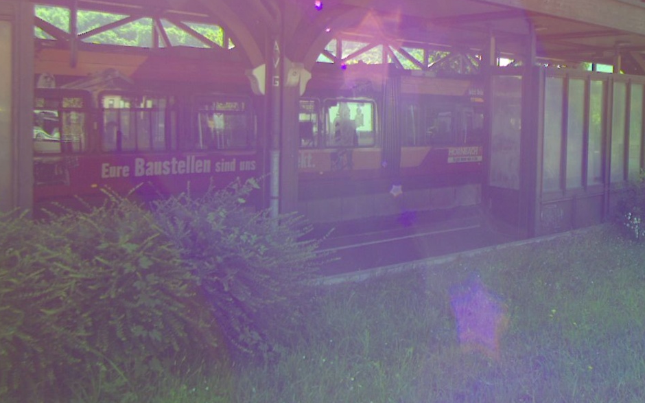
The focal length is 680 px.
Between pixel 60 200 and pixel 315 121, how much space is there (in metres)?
6.76

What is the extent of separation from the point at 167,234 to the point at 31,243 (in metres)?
2.27

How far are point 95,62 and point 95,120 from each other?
114 centimetres

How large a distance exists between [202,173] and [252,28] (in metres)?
8.22

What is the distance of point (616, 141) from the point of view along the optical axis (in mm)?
11598

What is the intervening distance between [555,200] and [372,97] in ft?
34.2

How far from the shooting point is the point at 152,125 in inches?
687

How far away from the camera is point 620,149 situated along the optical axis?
38.2ft

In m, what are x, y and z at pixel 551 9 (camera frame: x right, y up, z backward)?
(2.69, 2.16, -7.67)

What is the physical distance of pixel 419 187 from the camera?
16894 millimetres

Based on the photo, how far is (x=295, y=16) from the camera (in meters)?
7.49

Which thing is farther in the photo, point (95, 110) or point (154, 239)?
point (95, 110)

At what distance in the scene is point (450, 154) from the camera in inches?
839

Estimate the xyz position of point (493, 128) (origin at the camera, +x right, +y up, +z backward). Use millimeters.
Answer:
(2352, 967, -9206)

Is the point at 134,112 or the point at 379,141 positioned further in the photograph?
the point at 379,141

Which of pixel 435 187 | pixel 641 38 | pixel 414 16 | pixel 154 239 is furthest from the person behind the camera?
pixel 435 187

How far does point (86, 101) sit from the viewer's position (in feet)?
45.7

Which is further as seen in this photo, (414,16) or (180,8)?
(414,16)

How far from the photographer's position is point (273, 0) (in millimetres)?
7273

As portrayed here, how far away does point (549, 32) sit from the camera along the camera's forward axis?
10246 millimetres

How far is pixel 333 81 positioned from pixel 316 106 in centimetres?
83

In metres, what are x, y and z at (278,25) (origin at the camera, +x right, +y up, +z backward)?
(-0.48, 1.82, -7.22)

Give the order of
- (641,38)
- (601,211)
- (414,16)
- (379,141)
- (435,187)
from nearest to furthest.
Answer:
1. (414,16)
2. (601,211)
3. (641,38)
4. (435,187)
5. (379,141)
